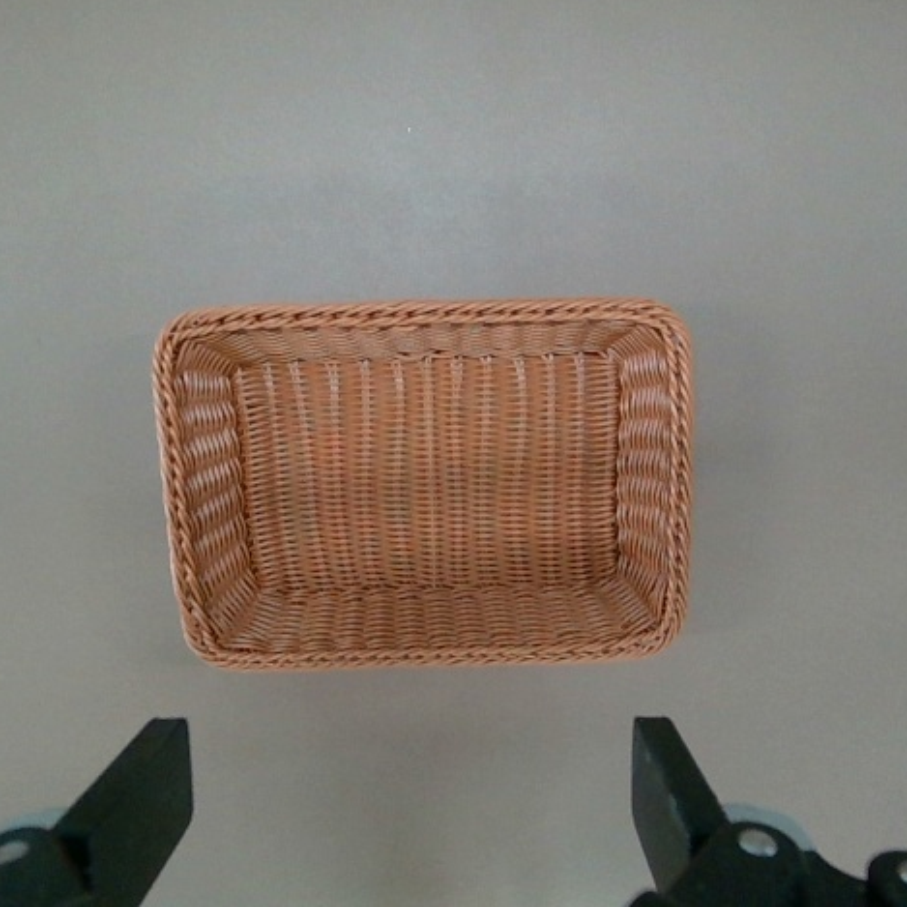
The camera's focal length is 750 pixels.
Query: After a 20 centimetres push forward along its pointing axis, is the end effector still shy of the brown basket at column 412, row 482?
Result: yes
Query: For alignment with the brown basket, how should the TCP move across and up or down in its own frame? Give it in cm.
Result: About 2.5 centimetres left and 0.6 centimetres up.
